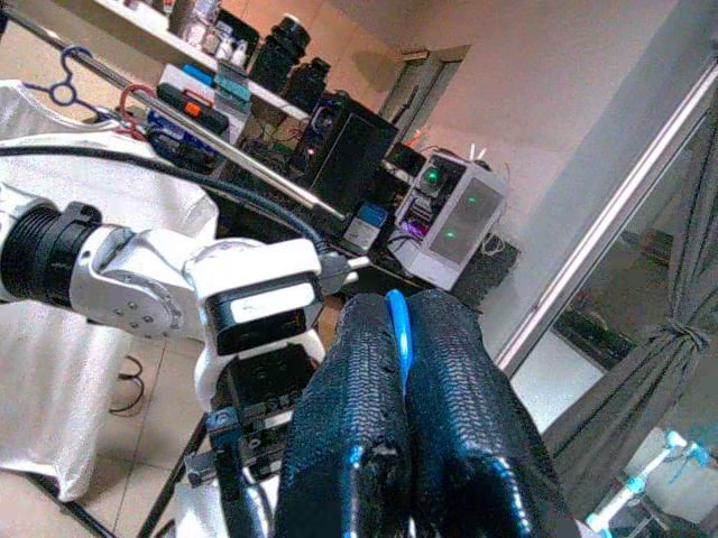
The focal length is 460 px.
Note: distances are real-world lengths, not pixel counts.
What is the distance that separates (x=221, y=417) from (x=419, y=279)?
1387 millimetres

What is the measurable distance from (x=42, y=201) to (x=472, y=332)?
307mm

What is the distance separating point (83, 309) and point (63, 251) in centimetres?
3.7

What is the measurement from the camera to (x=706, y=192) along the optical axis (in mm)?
1257

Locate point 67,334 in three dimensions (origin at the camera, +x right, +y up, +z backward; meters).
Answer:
(-0.566, -0.137, -0.882)

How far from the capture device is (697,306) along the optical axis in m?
1.178

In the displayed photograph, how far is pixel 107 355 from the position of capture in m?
0.902

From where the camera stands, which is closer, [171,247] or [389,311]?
[389,311]

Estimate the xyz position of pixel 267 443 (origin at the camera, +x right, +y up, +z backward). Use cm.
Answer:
(-4.2, -8.4, -21.2)

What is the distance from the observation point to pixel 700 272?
3.947 ft

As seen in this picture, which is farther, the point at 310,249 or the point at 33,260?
the point at 33,260

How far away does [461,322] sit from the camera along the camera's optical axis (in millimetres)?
78

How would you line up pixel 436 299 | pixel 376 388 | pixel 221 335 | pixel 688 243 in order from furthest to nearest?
1. pixel 688 243
2. pixel 221 335
3. pixel 436 299
4. pixel 376 388

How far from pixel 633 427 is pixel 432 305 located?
1369 millimetres

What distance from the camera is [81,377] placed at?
905 mm

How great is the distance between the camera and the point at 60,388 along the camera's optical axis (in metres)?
0.905

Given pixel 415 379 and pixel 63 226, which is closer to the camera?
pixel 415 379

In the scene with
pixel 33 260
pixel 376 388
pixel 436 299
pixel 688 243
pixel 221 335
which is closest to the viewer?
pixel 376 388

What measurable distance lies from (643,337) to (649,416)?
21.6 centimetres

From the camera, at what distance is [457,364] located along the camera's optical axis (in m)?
0.066

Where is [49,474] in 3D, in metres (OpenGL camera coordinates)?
(-0.642, -0.439, -0.945)

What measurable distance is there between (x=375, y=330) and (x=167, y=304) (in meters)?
0.226

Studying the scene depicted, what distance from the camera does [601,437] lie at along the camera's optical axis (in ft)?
3.933
